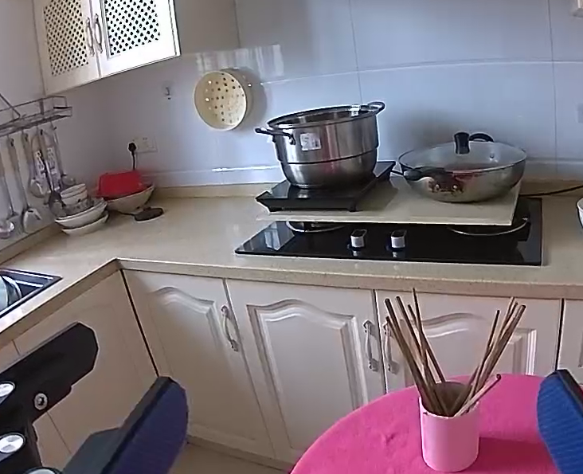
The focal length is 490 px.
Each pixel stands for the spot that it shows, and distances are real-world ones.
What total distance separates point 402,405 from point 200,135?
139.6 centimetres

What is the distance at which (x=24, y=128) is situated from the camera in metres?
1.661

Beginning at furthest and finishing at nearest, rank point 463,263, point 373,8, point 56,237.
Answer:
point 56,237 → point 373,8 → point 463,263

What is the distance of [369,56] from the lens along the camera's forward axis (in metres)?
1.439

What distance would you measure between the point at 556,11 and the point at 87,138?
180.4 centimetres

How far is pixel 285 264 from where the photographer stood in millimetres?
1173

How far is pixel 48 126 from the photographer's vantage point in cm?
176.9

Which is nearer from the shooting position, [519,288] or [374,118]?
[519,288]

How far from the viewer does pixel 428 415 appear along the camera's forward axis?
1.899 ft

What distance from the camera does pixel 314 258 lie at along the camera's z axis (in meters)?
1.173

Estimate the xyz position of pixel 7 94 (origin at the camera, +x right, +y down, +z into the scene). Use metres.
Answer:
(-1.100, -0.534, 1.592)

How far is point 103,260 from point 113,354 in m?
0.285

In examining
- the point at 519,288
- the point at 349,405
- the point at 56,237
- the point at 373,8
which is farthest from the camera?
the point at 56,237

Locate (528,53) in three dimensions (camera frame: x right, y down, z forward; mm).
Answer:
(656, -529, 1206)

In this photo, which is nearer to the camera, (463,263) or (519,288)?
(519,288)

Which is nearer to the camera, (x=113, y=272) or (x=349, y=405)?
(x=349, y=405)

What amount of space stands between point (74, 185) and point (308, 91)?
1018 millimetres

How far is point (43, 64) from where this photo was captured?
1705 millimetres

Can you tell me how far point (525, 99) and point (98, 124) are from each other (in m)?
1.671

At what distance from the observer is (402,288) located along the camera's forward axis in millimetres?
1021

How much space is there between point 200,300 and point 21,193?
3.048 feet

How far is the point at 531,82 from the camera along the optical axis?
1.233 metres

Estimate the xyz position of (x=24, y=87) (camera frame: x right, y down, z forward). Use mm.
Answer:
(-1060, -574, 1651)
